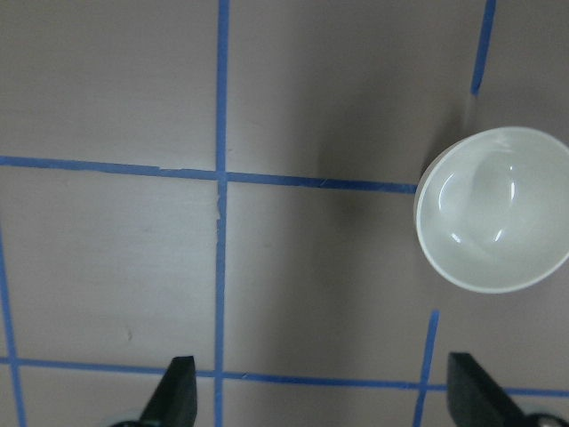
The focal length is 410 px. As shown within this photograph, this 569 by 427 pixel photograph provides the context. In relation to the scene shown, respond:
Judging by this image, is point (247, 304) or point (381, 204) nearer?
point (381, 204)

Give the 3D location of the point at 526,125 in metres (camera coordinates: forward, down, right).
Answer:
(0.410, -0.089, 0.239)

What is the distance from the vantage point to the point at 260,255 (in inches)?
17.49

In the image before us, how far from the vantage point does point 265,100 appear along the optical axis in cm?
40.3

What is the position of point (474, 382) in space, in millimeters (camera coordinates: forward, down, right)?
(123, 50, 56)

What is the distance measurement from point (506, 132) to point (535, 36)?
4.69 inches

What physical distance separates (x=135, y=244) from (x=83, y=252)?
0.192 ft

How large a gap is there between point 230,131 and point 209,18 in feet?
0.343

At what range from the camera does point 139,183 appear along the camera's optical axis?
42.5 cm

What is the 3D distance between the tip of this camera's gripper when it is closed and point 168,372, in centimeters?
5.8

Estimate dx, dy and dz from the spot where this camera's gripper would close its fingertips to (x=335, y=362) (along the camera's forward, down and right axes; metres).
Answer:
(0.318, 0.113, 0.044)

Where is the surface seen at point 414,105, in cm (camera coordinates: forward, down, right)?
(40.3, -10.7, 12.5)

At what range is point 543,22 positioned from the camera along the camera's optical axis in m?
0.382

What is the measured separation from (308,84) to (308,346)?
287mm

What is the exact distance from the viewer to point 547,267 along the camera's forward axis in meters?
0.379

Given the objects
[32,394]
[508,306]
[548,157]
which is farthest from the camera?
[32,394]

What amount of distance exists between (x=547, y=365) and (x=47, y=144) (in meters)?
0.601

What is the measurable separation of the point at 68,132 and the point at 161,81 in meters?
0.109

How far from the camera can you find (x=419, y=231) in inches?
14.29

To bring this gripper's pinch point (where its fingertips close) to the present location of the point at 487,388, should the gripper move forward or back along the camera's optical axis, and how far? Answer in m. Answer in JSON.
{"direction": "back", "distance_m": 0.042}

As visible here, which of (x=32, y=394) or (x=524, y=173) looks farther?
(x=32, y=394)

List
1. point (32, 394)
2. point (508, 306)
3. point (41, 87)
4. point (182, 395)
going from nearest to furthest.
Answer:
point (182, 395), point (41, 87), point (508, 306), point (32, 394)

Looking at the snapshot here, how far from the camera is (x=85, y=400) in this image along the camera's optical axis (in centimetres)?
49.4

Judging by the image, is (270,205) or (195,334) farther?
(195,334)

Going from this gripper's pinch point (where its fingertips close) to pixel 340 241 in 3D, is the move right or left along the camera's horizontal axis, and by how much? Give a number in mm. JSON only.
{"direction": "right", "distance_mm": 45}

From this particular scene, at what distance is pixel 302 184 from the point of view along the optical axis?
424 millimetres

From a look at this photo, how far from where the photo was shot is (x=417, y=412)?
1.626ft
